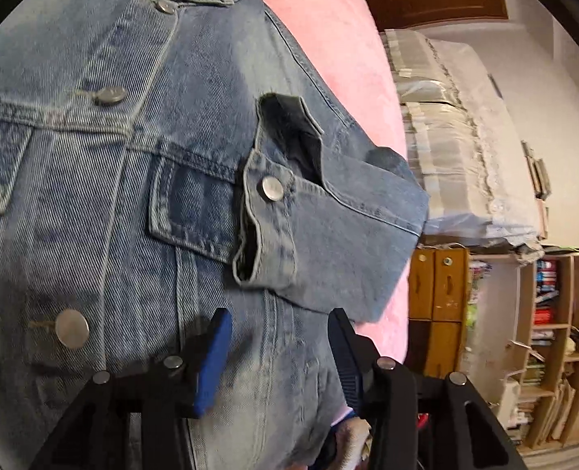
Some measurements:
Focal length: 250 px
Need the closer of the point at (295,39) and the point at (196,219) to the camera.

the point at (196,219)

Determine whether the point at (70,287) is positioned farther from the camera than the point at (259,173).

no

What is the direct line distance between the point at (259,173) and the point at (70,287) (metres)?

0.120 m

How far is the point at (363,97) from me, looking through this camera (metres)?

0.366 m

